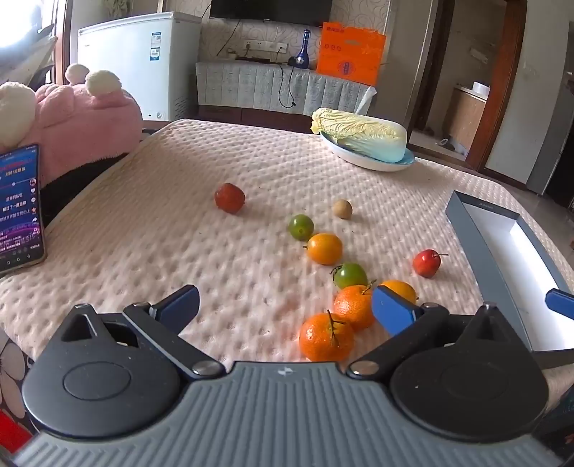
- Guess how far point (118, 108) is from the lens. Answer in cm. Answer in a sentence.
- It's roughly 31.9 centimetres from the lens.
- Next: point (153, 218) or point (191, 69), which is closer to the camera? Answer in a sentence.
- Point (153, 218) is nearer.
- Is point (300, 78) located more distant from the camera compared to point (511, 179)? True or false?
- False
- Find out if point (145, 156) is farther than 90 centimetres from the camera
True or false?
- False
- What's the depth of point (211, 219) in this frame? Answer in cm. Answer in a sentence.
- That's 29.4 centimetres.
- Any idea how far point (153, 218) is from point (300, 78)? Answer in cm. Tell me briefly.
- About 159.0 centimetres, straight-line.
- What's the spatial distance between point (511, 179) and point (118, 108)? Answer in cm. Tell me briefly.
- About 336.0 centimetres.
